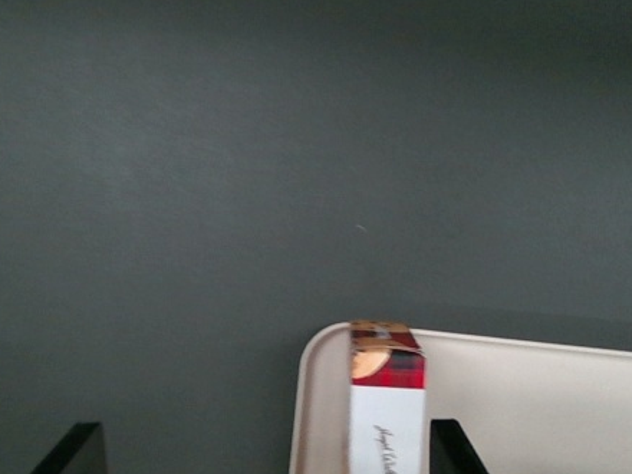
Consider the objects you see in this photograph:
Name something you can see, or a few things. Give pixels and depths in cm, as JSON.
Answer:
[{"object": "tray", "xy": [588, 433], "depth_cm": 37.2}, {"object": "red cookie box", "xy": [387, 458], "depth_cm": 29.1}]

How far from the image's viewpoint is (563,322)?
1.241ft

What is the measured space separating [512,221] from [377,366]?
156mm

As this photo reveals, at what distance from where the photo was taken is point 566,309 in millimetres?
379

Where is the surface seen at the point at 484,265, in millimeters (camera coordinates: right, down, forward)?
(115, 19, 381)

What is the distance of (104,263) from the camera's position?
389mm

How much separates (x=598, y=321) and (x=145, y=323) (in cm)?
31.0

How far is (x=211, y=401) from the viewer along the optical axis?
1.260 ft

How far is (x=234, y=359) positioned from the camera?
38.5cm

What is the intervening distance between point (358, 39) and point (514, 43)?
0.352 ft

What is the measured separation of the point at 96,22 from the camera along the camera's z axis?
0.395 m

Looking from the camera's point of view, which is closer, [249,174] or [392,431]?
[392,431]

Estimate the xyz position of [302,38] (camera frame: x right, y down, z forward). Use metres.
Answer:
(-0.010, -0.139, 0.390)

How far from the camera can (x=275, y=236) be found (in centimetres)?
38.6

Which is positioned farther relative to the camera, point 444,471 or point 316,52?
point 316,52

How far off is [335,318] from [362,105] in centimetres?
14.8

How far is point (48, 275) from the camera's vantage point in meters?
0.390

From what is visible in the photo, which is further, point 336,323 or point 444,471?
point 336,323
